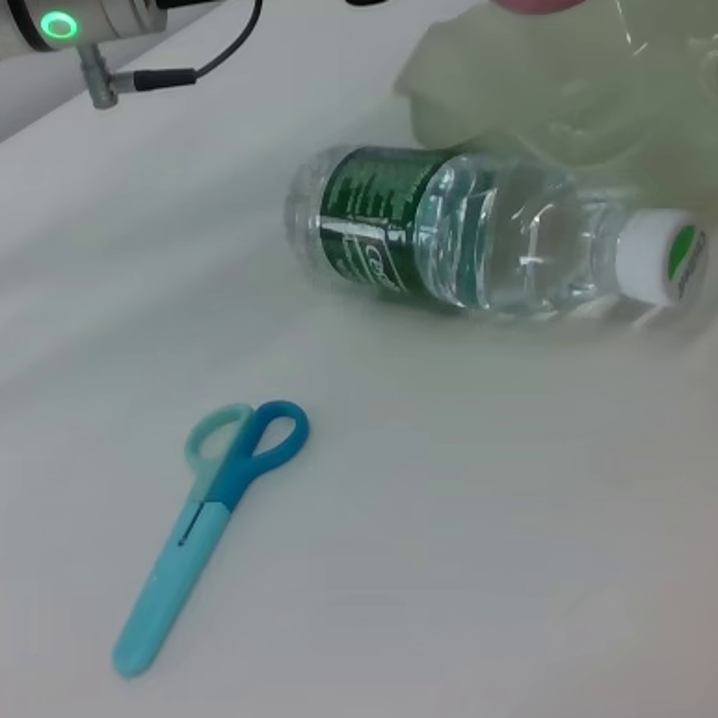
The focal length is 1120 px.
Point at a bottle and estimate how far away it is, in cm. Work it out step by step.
Position in the image: (495, 229)
Edges: (483, 317), (506, 157)
Size in the image = sqrt((506 - 483)**2 + (317 - 157)**2) = 162 px
Physical size ~ 6.1 cm
Depth = focal length * physical size / size in the image = 1120 * 6.1 / 162 = 42.2 cm
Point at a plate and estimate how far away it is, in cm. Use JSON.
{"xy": [644, 80], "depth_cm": 53.8}
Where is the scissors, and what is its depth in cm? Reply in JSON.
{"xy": [207, 527], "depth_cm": 40.2}
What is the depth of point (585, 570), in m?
0.330
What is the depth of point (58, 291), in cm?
62.1
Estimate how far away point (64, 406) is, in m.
0.520
